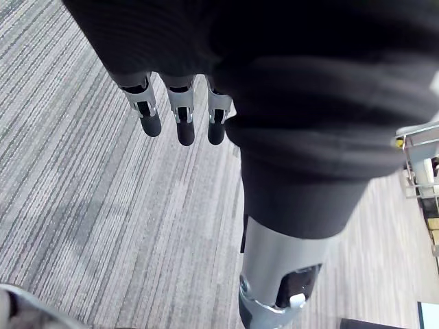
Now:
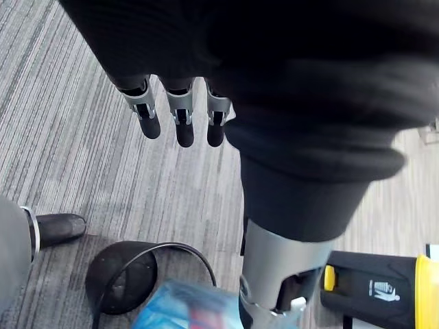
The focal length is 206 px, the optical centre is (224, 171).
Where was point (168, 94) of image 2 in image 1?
on the gripper
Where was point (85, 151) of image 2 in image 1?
[50, 176]
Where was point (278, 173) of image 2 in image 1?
on the gripper
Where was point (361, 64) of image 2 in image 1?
on the gripper
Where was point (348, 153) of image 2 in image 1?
on the gripper
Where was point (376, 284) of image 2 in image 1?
out of view
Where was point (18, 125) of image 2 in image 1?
out of view
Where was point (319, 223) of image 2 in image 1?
on the gripper
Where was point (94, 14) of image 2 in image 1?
on the gripper
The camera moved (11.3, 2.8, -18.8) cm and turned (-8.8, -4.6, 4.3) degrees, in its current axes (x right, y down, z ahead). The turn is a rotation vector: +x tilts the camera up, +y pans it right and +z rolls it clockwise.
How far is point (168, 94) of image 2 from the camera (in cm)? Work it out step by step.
In image 1: it moves with the camera, so can't triangulate
Depth ~ 14.6 cm
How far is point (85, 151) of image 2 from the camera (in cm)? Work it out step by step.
In image 1: (50, 176)
Lens distortion: small
With the camera's turn undone = (50, 176) rotated by (8.8, 4.6, -4.3) degrees = (76, 157)
Shift in x = 76 - 85 = -9 px, too small to triangulate
Depth ~ 49.6 cm
